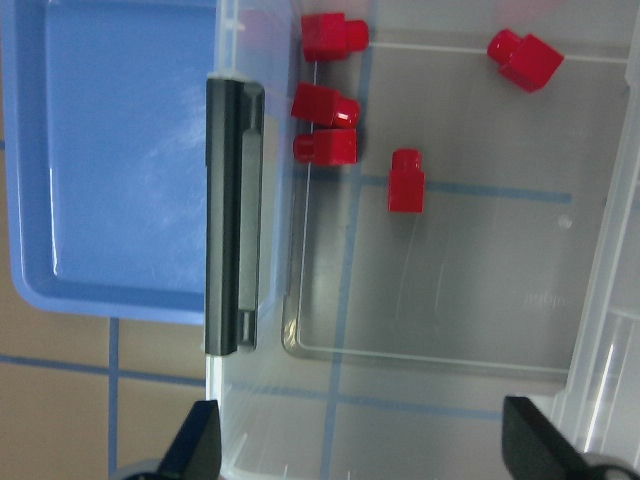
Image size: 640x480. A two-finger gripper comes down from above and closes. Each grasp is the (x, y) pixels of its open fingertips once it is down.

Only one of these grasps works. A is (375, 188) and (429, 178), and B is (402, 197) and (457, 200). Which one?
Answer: A

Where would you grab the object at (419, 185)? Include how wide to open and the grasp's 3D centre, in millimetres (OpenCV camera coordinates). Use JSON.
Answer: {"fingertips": [[376, 178], [431, 179]], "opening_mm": 51, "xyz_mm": [76, -59, 436]}

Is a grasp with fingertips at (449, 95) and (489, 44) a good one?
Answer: No

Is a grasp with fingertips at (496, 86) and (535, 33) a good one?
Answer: Yes

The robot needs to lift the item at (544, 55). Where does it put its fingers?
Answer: [[494, 102], [543, 23]]

